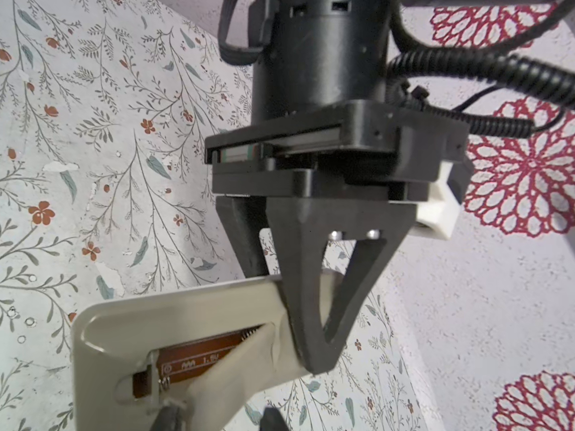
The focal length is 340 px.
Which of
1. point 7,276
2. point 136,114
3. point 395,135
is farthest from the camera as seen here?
point 136,114

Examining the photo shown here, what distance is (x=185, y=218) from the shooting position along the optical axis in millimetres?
353

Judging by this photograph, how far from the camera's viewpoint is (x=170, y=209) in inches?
13.44

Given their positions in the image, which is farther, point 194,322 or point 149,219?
point 149,219

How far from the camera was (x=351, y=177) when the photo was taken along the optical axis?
0.430ft

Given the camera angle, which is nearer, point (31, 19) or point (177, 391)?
point (177, 391)

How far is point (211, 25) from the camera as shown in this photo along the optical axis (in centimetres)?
65.2

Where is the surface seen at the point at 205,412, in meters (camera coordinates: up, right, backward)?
(-0.069, -0.031, -0.118)

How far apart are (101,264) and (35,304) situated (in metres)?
0.058

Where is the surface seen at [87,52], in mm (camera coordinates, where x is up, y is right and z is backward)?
(165, -216, -336)

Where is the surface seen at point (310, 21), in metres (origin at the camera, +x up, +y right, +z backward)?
(0.066, 0.007, -0.132)

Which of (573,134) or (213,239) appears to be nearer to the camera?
(213,239)

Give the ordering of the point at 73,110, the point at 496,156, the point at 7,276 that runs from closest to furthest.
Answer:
the point at 7,276, the point at 73,110, the point at 496,156

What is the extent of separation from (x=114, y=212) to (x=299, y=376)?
0.218 metres

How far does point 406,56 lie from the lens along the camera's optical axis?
153mm

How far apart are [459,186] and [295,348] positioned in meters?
0.132

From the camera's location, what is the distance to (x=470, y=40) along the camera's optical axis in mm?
683

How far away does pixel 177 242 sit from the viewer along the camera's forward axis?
1.079 ft

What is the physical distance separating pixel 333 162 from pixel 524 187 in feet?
1.960

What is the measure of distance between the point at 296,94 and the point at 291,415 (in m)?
0.330

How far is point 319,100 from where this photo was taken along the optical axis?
133 millimetres

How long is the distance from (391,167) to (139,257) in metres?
0.243

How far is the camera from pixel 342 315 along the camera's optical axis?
0.159 meters
